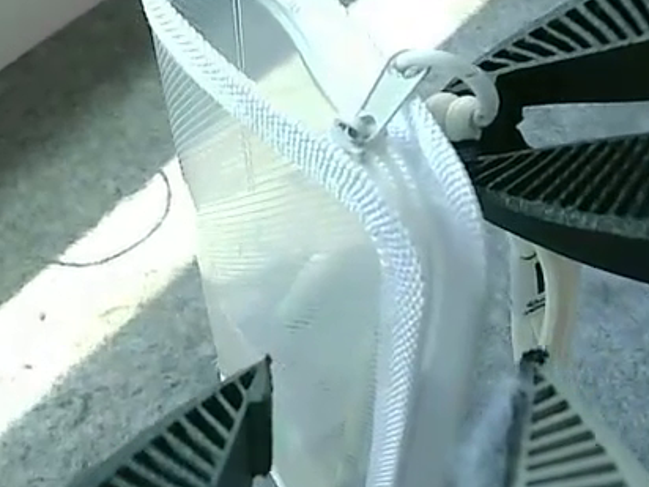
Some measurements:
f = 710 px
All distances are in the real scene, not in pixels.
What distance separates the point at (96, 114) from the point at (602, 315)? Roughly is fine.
Approximately 341 mm.
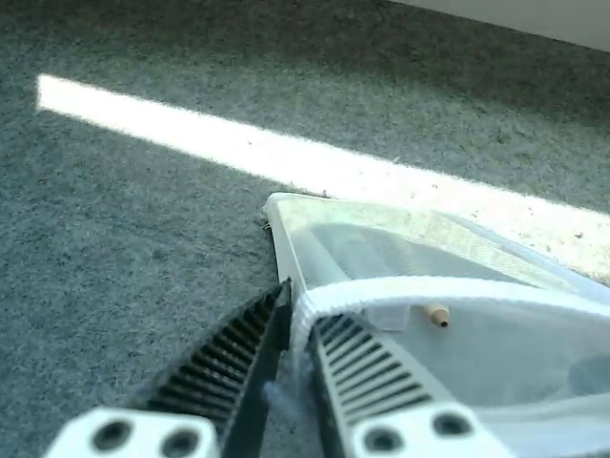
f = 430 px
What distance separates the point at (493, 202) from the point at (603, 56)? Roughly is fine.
Approximately 216 mm.
